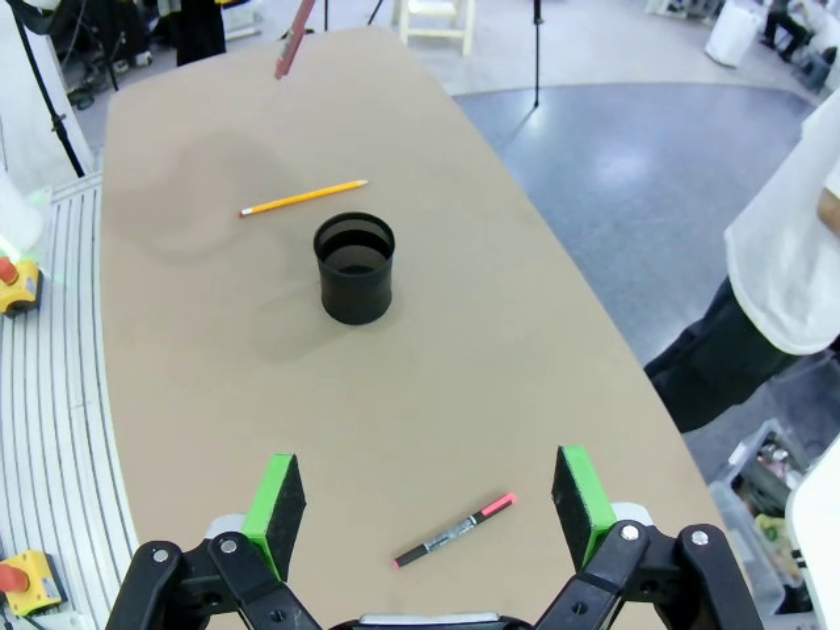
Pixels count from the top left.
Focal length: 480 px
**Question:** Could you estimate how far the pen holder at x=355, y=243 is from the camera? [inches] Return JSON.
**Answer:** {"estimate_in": 20.5}

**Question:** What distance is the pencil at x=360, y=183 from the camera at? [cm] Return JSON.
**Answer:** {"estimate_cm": 63.7}

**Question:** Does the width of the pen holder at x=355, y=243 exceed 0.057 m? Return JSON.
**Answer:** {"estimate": true}

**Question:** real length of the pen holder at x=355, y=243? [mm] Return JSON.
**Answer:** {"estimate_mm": 123}

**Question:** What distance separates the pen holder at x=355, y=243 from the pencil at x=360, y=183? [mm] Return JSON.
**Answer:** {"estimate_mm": 160}

